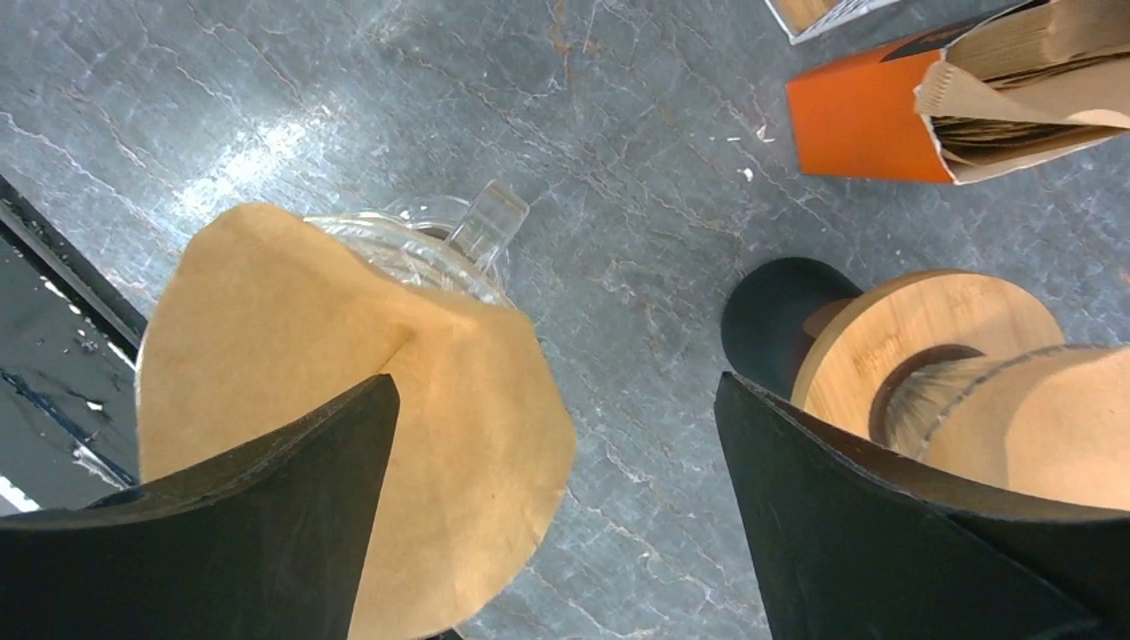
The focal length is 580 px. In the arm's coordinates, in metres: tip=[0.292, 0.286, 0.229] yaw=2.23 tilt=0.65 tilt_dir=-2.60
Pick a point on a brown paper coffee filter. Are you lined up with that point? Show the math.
Brown paper coffee filter: pixel (284, 320)
Going straight down, the gripper lands at: (554, 389)
Gap right in the picture ≈ -0.063 m
Gap up in the picture ≈ 0.021 m
Picture right, in the arm's axes = (cos(yaw), sin(yaw)) = (cos(2.23), sin(2.23)) = (-0.612, 0.790)
Picture up, in the arm's axes = (-sin(yaw), cos(yaw)) = (-0.790, -0.612)
Move = gap right * picture right + gap up * picture up = -0.063 * (-0.612, 0.790) + 0.021 * (-0.790, -0.612) = (0.022, -0.063) m
Goal = tip + move = (0.292, 0.286) + (0.022, -0.063) = (0.314, 0.223) m
Length of the move = sqrt(0.022^2 + (-0.063)^2) = 0.067 m
Lined up (within 0.02 m)? 0.067 >= 0.02, so no
